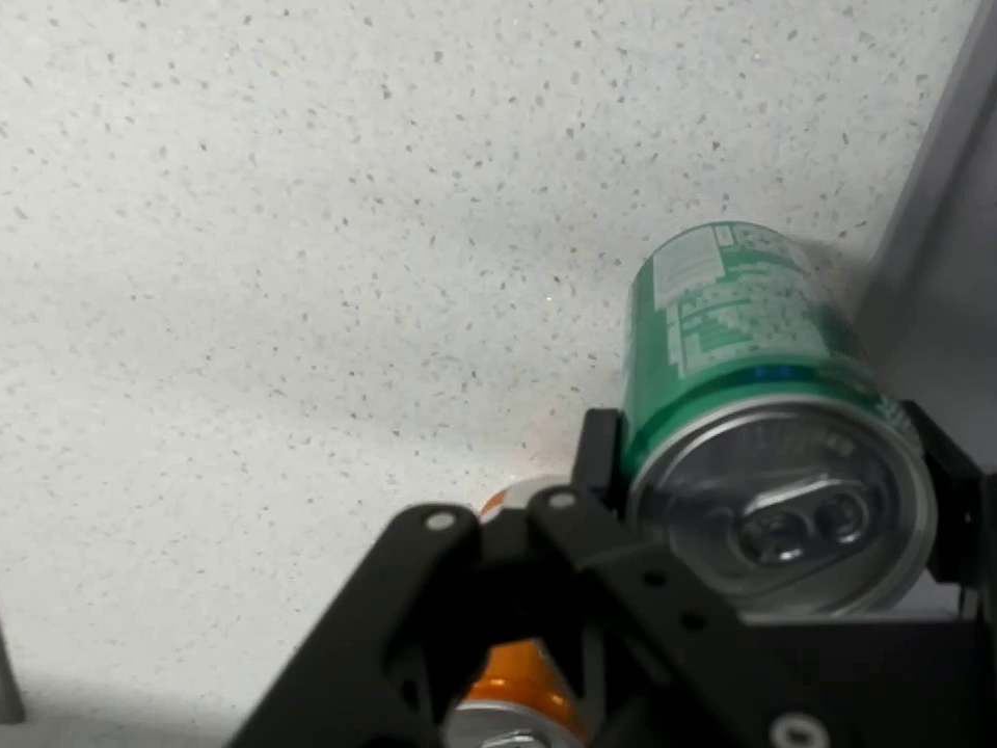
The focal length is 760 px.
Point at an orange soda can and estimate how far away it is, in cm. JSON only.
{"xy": [513, 713], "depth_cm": 21.9}
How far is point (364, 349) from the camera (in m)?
0.282
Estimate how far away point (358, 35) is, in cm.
22.7
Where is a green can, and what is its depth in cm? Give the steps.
Pixel: (772, 450)
Opposite edges: (624, 425), (902, 411)
Size in pixels = sqrt((902 - 624)^2 + (425 - 411)^2) = 278 px
Physical size: about 5.1 cm
Depth = focal length * physical size / size in pixels = 760 * 5.1 / 278 = 13.9 cm
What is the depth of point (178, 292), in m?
0.275
